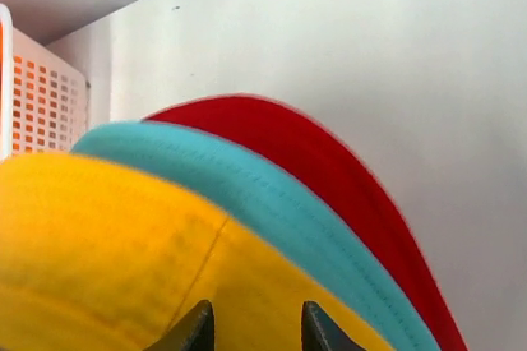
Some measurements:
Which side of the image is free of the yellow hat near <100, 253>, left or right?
right
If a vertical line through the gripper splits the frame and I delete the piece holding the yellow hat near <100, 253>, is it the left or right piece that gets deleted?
left
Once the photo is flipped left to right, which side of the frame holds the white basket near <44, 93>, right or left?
right
